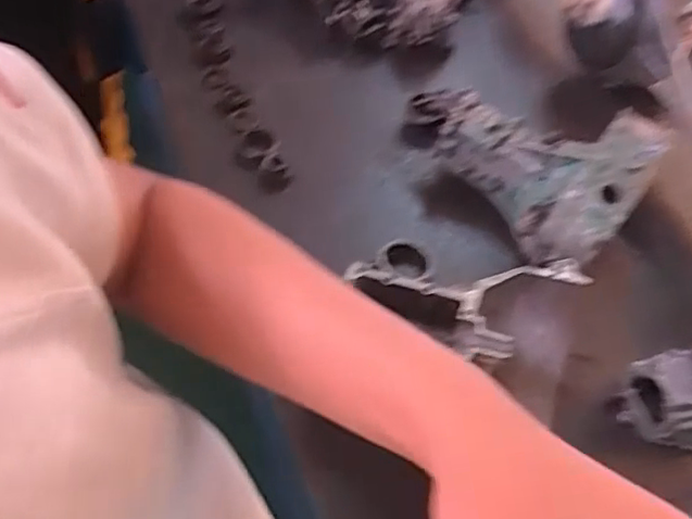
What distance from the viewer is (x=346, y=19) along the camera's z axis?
4.168ft

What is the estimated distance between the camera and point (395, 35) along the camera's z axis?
1.268m

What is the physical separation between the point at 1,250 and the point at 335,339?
0.132m

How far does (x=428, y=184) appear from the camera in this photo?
1090mm

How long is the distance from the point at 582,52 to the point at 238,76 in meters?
0.622

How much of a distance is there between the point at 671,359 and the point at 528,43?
0.712 m

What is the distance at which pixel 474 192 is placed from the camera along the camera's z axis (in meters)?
1.050

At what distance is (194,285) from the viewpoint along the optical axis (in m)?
0.327

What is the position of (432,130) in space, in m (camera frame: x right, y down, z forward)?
(0.148, -0.219, 1.128)

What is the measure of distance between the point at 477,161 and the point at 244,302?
31.00 inches

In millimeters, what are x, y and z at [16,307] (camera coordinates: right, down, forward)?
(-118, 17, 230)

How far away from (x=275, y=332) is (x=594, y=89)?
1.078 m

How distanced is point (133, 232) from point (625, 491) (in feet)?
0.882

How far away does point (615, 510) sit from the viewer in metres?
0.196

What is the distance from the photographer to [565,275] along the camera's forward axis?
833 mm

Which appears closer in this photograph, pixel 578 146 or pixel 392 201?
pixel 578 146

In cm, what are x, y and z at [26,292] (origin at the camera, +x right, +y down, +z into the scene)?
(-11.8, 1.2, 23.7)

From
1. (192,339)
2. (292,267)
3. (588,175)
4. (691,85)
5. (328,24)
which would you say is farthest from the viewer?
(328,24)

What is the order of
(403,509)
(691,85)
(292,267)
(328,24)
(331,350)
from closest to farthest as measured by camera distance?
(331,350) < (292,267) < (403,509) < (691,85) < (328,24)

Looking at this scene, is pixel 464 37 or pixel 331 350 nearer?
pixel 331 350

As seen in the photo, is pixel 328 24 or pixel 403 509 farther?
pixel 328 24

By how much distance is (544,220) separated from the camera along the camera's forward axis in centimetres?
96.4

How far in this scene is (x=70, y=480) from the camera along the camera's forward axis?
0.218 meters
